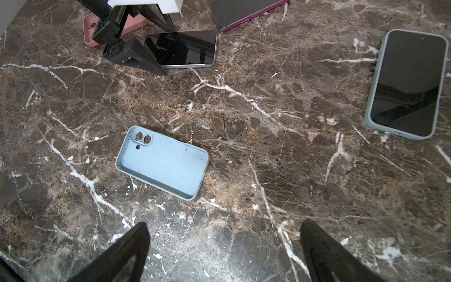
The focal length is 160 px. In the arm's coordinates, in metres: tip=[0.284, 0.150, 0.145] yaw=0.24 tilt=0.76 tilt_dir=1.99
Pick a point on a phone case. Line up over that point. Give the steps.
Phone case: at (163, 162)
Where the gripper would land: (240, 206)
Offset right in the picture: about -0.121 m
Offset up in the picture: about 0.061 m
Picture right, in the arm's axes = (cos(yaw), sin(yaw)) = (cos(0.24), sin(0.24)) = (0.971, 0.238)
Picture up, in the arm's axes = (-sin(yaw), cos(yaw)) = (-0.238, 0.971)
Move = offset right * picture right + offset up * picture up = -0.121 * (0.971, 0.238) + 0.061 * (-0.238, 0.971) = (-0.132, 0.030) m
Goal = tip + move = (0.284, 0.150) + (-0.132, 0.030) = (0.152, 0.180) m
Length of the move = sqrt((-0.132)^2 + 0.030^2) = 0.135 m
Lined up to begin with (within 0.02 m)? 0.135 >= 0.02, so no
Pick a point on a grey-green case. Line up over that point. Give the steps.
Grey-green case: at (407, 83)
Where the gripper would land: (240, 206)
Offset right in the picture: about 0.237 m
Offset up in the picture: about 0.153 m
Picture right, in the arm's axes = (cos(yaw), sin(yaw)) = (cos(0.24), sin(0.24)) = (0.971, 0.238)
Picture up, in the arm's axes = (-sin(yaw), cos(yaw)) = (-0.238, 0.971)
Move = offset right * picture right + offset up * picture up = 0.237 * (0.971, 0.238) + 0.153 * (-0.238, 0.971) = (0.194, 0.205) m
Goal = tip + move = (0.284, 0.150) + (0.194, 0.205) = (0.478, 0.355) m
Length of the move = sqrt(0.194^2 + 0.205^2) = 0.282 m
Lined up to begin with (within 0.02 m)? 0.282 >= 0.02, so no
